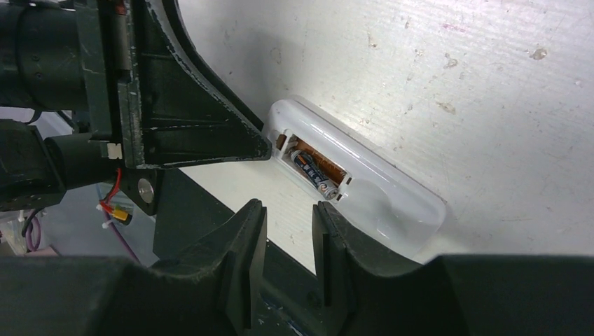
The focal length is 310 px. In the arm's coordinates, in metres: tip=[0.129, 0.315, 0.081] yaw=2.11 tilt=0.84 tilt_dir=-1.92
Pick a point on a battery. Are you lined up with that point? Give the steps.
Battery: at (302, 159)
Going straight down, the gripper lands at: (337, 179)
Offset right in the image ≈ -0.027 m
Offset up in the image ≈ 0.009 m
Image right, in the arm's axes = (cos(yaw), sin(yaw)) = (cos(2.11), sin(2.11)) = (-0.513, 0.858)
Image up, in the arm's axes = (-sin(yaw), cos(yaw)) = (-0.858, -0.513)
Move = offset right × image right + offset up × image up = -0.027 × (-0.513, 0.858) + 0.009 × (-0.858, -0.513) = (0.006, -0.028) m
Target = tip + move = (0.129, 0.315) + (0.006, -0.028) = (0.135, 0.287) m
Length of the move = √(0.006² + (-0.028)²) = 0.029 m
Lined up (within 0.02 m)? 0.029 ≥ 0.02, so no
